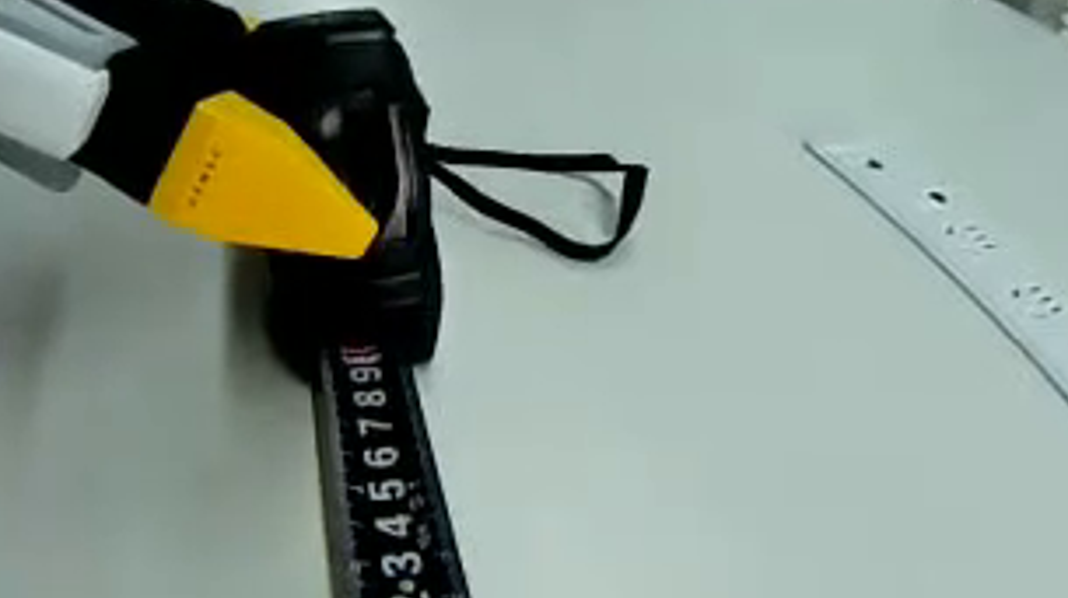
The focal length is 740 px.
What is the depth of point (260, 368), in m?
0.207
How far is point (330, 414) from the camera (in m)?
0.178
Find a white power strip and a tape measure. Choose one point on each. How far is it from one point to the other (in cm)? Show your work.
White power strip: at (929, 211), depth ≈ 26.4 cm
Tape measure: at (400, 582), depth ≈ 13.5 cm
Offset across the image ≈ 23.7 cm
Depth offset = 26.4 − 13.5 = 12.9 cm
Total distance = √(offset across the image² + depth offset²) = √(23.7² + 12.9²) = 27.0 cm
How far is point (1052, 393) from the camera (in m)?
0.181
